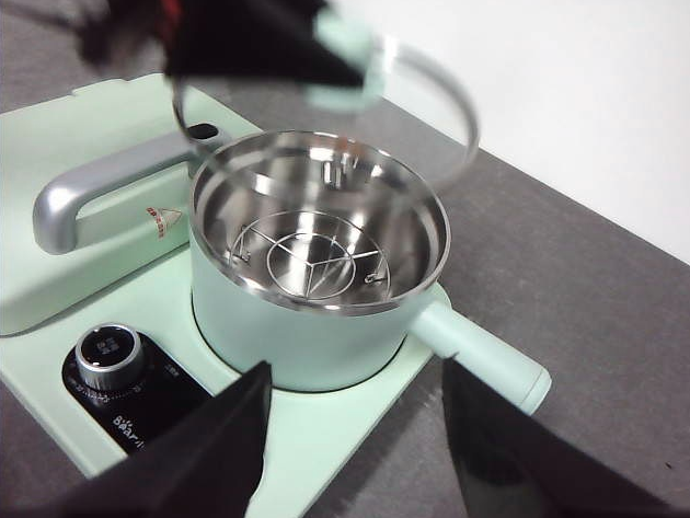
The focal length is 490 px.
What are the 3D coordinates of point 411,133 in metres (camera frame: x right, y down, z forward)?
(0.091, -0.174, 0.678)

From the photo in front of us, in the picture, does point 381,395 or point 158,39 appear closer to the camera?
point 158,39

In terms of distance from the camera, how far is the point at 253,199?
343 millimetres

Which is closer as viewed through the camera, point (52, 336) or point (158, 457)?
point (158, 457)

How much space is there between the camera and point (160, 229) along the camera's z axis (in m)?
0.34

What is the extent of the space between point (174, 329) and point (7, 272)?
0.316 ft

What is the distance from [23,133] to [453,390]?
1.283 feet

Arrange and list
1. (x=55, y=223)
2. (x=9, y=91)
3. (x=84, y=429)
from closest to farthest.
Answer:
(x=84, y=429) < (x=55, y=223) < (x=9, y=91)

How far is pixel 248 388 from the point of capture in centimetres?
10.5

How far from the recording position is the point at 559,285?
20.32 inches

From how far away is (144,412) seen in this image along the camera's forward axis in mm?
278

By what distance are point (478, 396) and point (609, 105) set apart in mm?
584

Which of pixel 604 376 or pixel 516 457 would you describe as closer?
pixel 516 457

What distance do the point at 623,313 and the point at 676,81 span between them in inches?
10.00

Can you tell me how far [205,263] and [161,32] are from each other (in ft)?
0.37

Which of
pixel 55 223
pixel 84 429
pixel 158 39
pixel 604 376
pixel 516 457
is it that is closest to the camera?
pixel 516 457

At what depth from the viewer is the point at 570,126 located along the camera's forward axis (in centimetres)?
60.5

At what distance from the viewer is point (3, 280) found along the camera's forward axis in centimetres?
28.0

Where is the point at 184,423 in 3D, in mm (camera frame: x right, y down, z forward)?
(-29, 30, 91)

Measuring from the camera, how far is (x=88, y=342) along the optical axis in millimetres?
278

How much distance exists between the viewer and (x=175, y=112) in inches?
16.76

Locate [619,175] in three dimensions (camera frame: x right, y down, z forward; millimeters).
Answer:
(333, -101, 596)

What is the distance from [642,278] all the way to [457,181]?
237 mm
